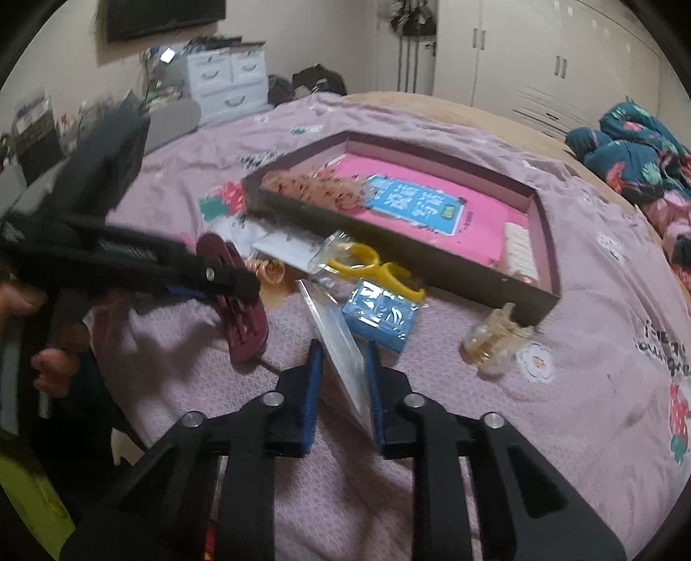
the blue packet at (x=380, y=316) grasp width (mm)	41
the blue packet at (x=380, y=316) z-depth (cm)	14.8
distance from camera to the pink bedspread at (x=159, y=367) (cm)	13.6
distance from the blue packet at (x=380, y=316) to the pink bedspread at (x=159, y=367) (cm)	14.5
